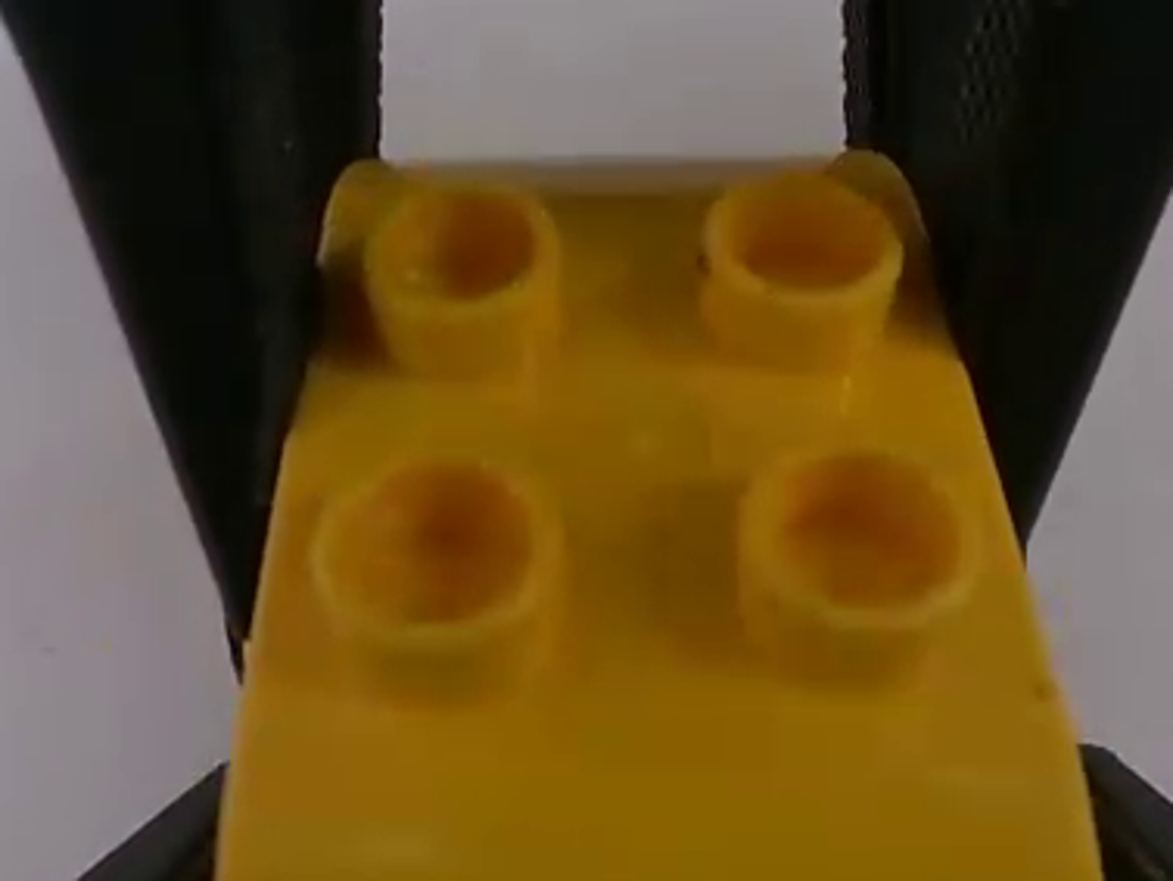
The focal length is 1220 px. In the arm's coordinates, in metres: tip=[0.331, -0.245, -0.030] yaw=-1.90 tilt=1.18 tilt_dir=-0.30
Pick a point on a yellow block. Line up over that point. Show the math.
Yellow block: pixel (661, 792)
Where the gripper would land: (661, 826)
Gap right in the image ~ 0.004 m
Gap up in the image ~ -0.017 m (as if seen from straight overhead; perspective puts the point's pixel above the landing spot)
Image right, in the arm's axes = (cos(yaw), sin(yaw)) = (cos(-1.90), sin(-1.90)) = (-0.323, -0.946)
Image up, in the arm's axes = (-sin(yaw), cos(yaw)) = (0.946, -0.323)
Move = gap right * image right + gap up * image up = 0.004 * (-0.323, -0.946) + (-0.017) * (0.946, -0.323) = (-0.017, 0.002) m
Target = tip + move = (0.331, -0.245) + (-0.017, 0.002) = (0.314, -0.243) m
Length of the move = sqrt((-0.017)**2 + 0.002**2) = 0.017 m
Already lined up (within 0.02 m)? 0.017 < 0.02, so yes
